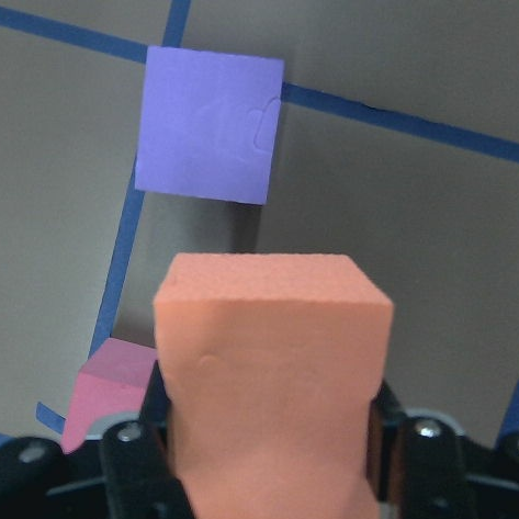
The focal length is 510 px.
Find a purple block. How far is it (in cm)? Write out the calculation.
Location: (210, 115)
Edge pixels: (201, 197), (216, 53)
Size in the image = sqrt((216 - 201)^2 + (197 - 53)^2) = 145 px
Physical size ≈ 6.0 cm
Depth = focal length * physical size / size in the image = 510 * 6.0 / 145 = 21.1 cm
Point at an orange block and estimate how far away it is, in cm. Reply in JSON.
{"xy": [270, 340], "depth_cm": 12.2}
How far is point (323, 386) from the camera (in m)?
0.12
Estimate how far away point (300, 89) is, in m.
0.27
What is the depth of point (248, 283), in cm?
13.2
